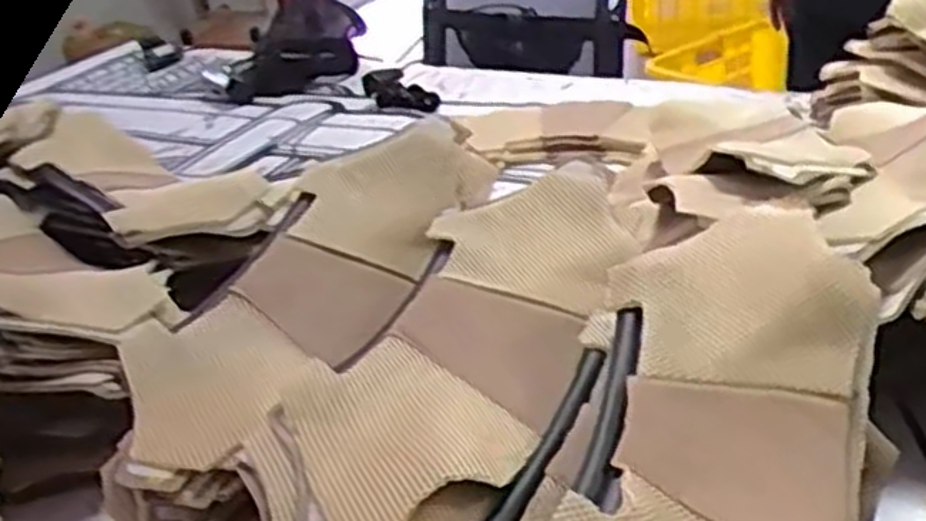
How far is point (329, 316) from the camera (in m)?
0.657
